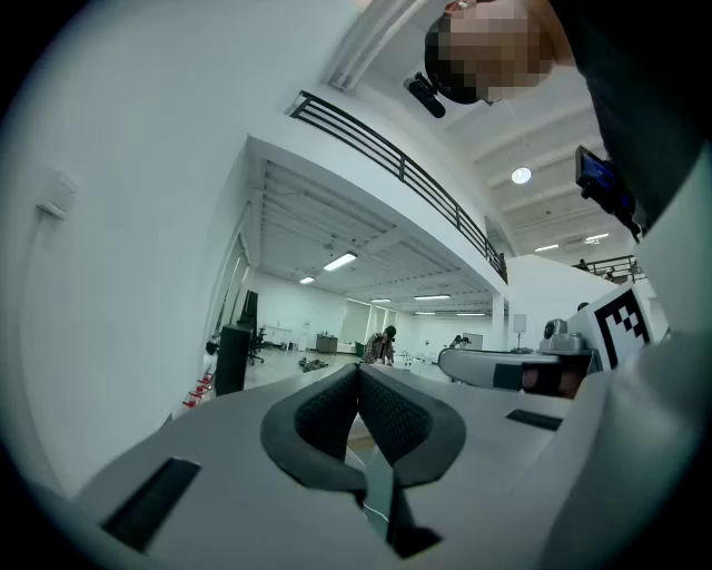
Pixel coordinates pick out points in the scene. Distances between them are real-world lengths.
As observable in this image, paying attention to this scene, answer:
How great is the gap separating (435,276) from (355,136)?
3.239 meters

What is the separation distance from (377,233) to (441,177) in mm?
2081

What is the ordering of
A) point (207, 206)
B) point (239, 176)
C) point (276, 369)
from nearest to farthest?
1. point (207, 206)
2. point (239, 176)
3. point (276, 369)

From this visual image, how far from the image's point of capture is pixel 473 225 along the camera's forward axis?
3099mm

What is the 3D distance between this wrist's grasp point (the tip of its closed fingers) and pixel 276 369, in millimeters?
4427

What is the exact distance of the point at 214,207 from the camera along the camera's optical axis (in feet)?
3.316

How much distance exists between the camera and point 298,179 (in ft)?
5.642

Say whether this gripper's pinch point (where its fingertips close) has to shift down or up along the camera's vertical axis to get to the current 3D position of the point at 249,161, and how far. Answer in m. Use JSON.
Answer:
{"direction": "up", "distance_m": 1.219}

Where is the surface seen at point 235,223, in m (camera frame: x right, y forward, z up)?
(-1.432, 1.721, 0.718)

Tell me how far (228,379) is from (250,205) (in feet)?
7.839

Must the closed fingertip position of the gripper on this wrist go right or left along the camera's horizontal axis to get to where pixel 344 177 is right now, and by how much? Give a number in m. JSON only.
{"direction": "left", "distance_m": 0.091}

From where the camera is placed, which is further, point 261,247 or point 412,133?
point 261,247

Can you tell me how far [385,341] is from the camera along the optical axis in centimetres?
263.5

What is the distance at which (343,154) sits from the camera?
4.458 ft

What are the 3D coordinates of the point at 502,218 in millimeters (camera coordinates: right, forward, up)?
(4856, 4219, 2086)

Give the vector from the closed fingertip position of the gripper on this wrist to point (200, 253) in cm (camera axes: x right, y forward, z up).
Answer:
(-121.9, 93.5, 28.5)

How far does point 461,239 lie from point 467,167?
103.69 inches

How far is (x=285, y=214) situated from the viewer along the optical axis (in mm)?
2447

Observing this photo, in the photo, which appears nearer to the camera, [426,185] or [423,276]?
[426,185]

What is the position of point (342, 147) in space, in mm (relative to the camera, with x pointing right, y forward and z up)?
(-112, 1360, 1306)

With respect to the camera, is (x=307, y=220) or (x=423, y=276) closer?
(x=307, y=220)

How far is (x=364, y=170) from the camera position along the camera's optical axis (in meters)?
1.463

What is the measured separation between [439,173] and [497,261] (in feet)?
9.785

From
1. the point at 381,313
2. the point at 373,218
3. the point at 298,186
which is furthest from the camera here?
the point at 381,313

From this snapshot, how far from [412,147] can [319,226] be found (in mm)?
2324

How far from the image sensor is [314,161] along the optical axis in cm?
120.7

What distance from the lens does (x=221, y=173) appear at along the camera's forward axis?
88.0 cm
